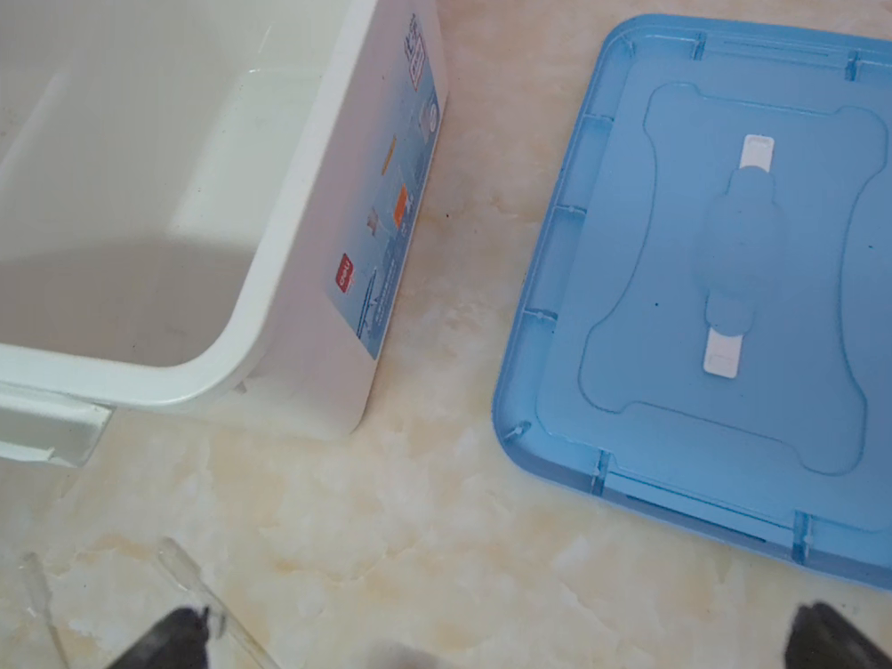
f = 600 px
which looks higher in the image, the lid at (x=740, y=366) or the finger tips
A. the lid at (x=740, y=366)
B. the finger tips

A.

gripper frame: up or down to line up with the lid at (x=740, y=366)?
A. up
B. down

B.

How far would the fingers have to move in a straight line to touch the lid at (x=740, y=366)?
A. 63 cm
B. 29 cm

B.

